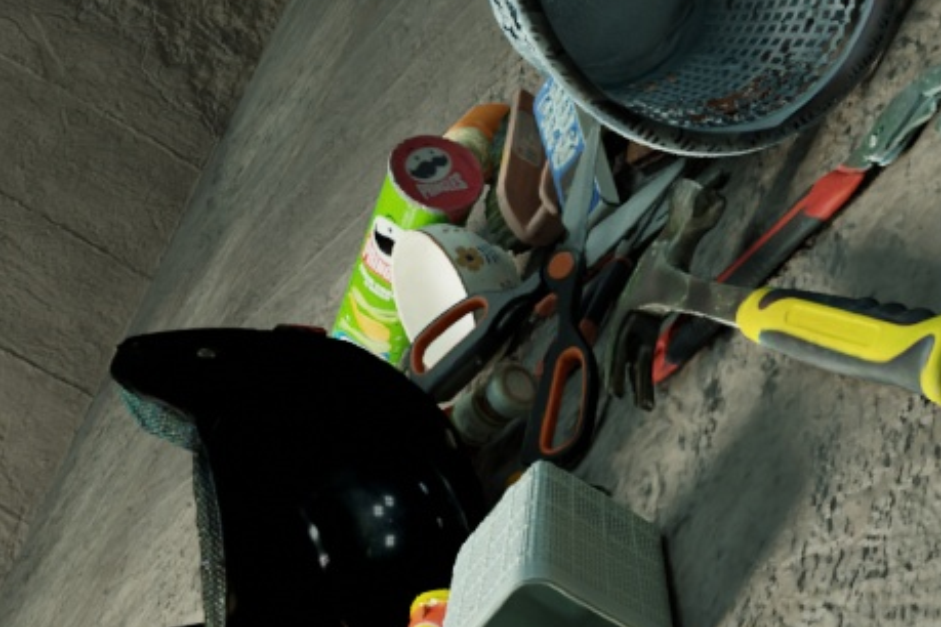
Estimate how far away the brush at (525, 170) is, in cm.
136.8
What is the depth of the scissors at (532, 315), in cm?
114.6
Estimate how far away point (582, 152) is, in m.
1.278
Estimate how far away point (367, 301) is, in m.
1.400
